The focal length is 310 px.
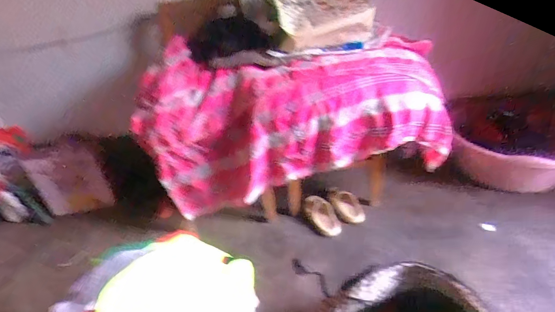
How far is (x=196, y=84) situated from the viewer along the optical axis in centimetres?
105.8

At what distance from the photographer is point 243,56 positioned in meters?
1.076

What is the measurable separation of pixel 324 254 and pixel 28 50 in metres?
1.486

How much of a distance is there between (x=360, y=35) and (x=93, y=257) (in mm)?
1417

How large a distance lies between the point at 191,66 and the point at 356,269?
0.913 m

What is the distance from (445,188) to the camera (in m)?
1.298

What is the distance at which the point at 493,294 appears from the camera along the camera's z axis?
0.941m

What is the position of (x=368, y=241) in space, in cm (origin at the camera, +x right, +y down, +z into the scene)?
(34.3, 32.2, 118.6)

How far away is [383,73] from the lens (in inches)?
38.59

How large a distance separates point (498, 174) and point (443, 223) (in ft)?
0.957

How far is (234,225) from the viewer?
1245mm

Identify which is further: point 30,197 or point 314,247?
point 30,197

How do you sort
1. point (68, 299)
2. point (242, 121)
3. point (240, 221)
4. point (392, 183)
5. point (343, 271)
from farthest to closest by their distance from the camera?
point (392, 183) → point (240, 221) → point (343, 271) → point (242, 121) → point (68, 299)

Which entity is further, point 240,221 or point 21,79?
point 21,79

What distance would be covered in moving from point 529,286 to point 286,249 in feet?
2.512

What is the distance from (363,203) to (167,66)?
948 mm

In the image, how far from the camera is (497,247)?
1.109 meters

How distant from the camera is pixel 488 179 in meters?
1.243

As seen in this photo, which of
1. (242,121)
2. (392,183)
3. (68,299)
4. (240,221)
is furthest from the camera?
(392,183)

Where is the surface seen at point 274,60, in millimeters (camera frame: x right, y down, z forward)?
(-11, -316, 1039)

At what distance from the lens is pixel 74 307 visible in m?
0.445

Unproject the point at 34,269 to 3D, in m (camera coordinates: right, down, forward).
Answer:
(-1.093, 0.508, 1.414)

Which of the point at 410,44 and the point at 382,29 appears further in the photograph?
the point at 382,29
